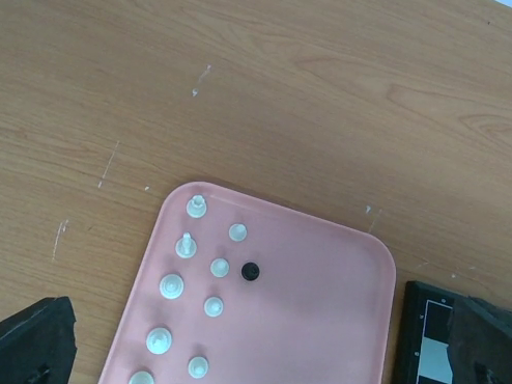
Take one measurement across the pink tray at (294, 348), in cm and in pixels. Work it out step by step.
Physical size ~ 22.2 cm
Edges: (130, 296), (380, 377)
Size in the image = sqrt((380 - 130)**2 + (377 - 296)**2) = 263 px
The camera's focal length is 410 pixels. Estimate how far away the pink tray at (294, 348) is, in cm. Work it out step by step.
Depth = focal length * physical size / size in the image = 410 * 22.2 / 263 = 34.6 cm
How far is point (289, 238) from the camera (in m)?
0.371
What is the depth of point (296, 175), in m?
0.395
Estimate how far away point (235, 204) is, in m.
0.370
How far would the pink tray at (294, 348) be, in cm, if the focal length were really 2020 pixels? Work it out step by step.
Depth = focal length * physical size / size in the image = 2020 * 22.2 / 263 = 170.5 cm
